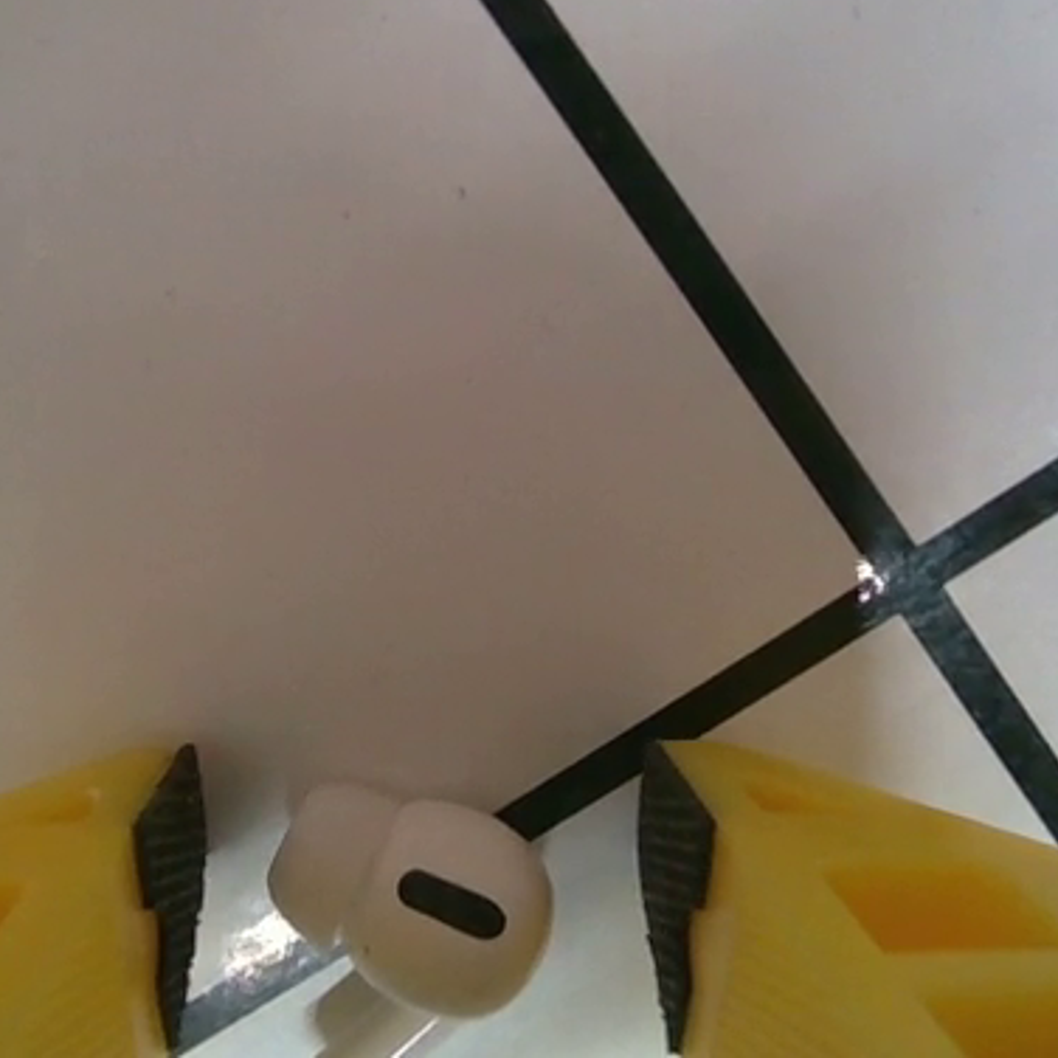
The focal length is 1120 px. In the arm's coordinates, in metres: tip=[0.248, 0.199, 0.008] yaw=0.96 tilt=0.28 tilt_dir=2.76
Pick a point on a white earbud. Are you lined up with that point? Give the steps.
White earbud: pixel (437, 901)
Going straight down, the gripper lands at: (420, 804)
Gap right in the image: about 0.002 m
Gap up in the image: about -0.003 m
Image right, in the arm's axes = (cos(yaw), sin(yaw)) = (cos(0.96), sin(0.96)) = (0.574, 0.819)
Image up, in the arm's axes = (-sin(yaw), cos(yaw)) = (-0.819, 0.574)
Move = gap right * image right + gap up * image up = 0.002 * (0.574, 0.819) + (-0.003) * (-0.819, 0.574) = (0.004, 0.000) m
Goal = tip + move = (0.248, 0.199) + (0.004, 0.000) = (0.252, 0.199) m
Distance to move = sqrt(0.004^2 + 0.000^2) = 0.004 m
Lined up (within 0.02 m)? 0.004 < 0.02, so yes
